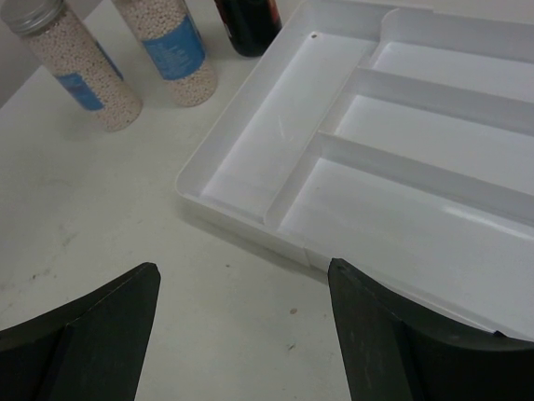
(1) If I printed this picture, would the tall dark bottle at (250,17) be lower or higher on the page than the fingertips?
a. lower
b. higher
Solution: b
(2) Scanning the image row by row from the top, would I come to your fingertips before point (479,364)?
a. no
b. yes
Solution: b
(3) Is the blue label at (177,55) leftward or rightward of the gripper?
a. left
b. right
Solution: a
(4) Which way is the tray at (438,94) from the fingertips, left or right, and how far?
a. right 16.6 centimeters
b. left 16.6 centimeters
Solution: a
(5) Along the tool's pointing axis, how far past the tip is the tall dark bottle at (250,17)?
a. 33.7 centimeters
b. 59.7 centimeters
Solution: a
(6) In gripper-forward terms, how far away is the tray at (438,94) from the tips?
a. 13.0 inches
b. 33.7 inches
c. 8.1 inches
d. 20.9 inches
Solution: c
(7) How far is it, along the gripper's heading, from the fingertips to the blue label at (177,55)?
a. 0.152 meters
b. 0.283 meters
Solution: b
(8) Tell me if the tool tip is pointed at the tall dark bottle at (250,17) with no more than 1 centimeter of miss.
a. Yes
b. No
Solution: b
